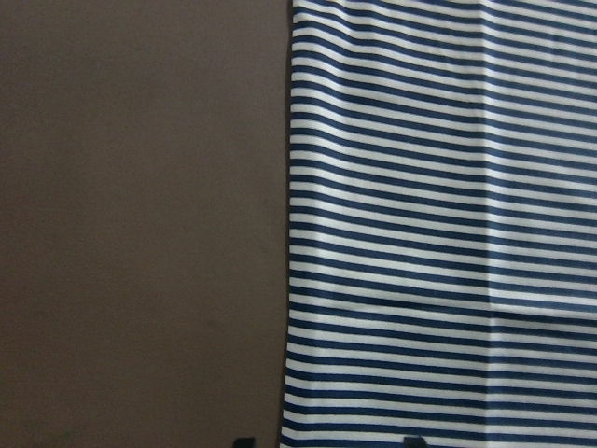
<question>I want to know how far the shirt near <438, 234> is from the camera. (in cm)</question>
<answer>18.2 cm</answer>
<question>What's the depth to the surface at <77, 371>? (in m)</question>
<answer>0.161 m</answer>
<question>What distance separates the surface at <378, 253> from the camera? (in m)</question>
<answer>0.178 m</answer>
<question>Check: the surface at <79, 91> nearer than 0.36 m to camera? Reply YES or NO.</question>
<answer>YES</answer>
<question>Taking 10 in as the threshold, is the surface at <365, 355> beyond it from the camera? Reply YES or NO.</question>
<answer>NO</answer>
